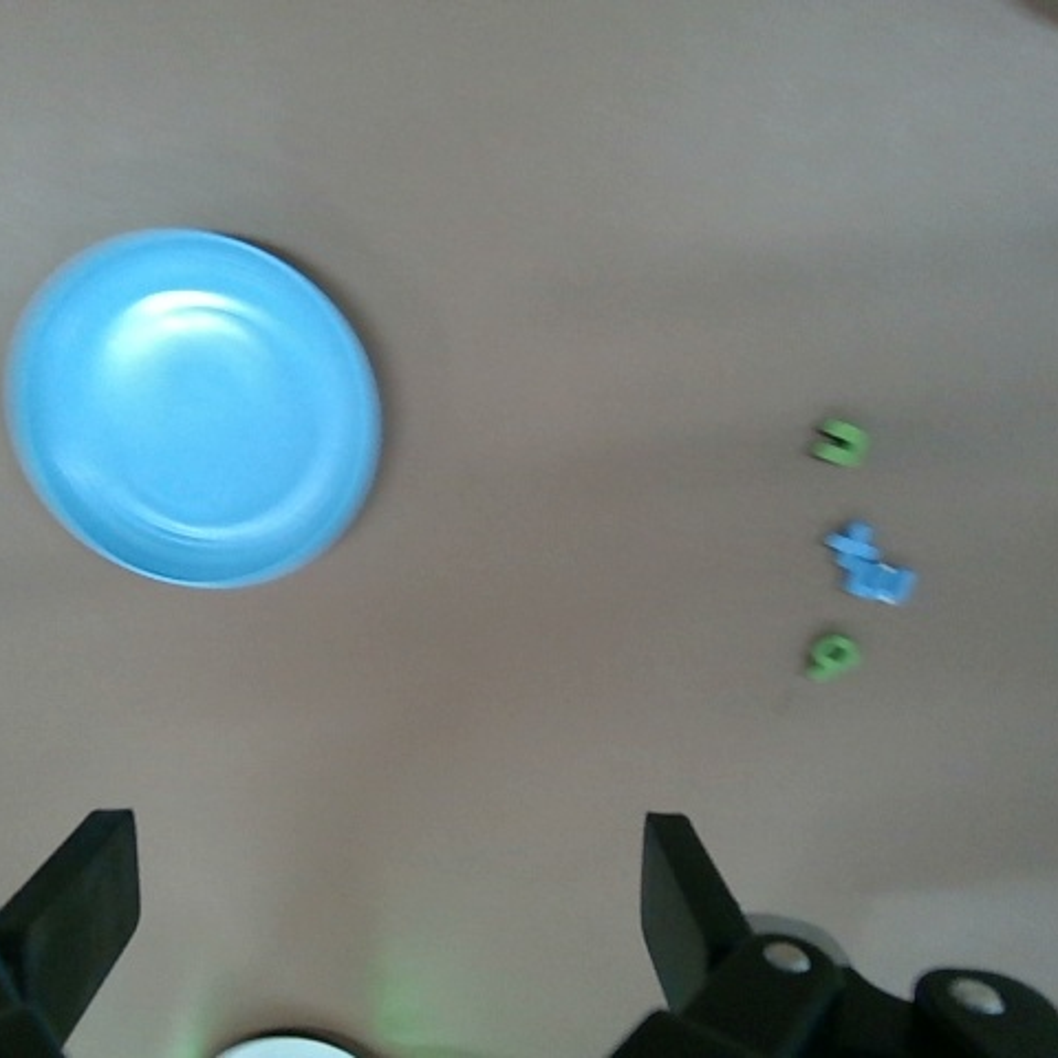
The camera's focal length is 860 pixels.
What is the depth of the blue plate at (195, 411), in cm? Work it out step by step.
Actual size ≈ 20.4 cm
Opposite edges: (58, 273), (329, 544)
Apparent size = √((329 - 58)² + (544 - 273)²) = 383 px
Distance = focal length · actual size / apparent size = 860 · 20.4 / 383 = 45.8 cm
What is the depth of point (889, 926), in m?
0.639
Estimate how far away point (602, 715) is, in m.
0.571
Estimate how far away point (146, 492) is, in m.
0.507
